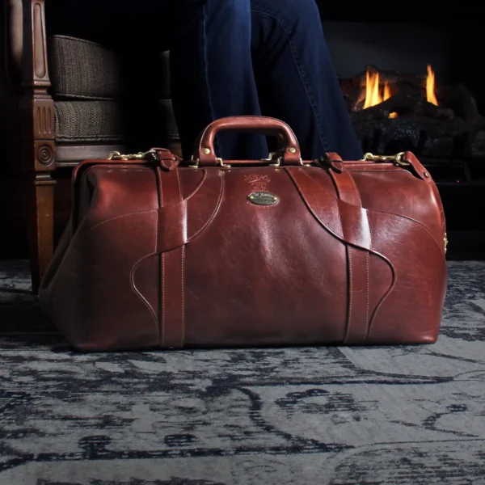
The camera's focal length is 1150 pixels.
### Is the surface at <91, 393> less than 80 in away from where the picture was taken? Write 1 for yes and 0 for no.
1

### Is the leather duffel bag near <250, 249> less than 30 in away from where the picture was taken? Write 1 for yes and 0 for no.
0

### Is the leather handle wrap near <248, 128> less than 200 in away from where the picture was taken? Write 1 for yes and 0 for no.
1

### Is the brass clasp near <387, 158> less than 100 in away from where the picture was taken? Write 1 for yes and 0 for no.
1

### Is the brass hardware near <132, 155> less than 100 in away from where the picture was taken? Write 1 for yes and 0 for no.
1

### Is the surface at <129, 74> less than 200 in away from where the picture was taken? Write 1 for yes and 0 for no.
1

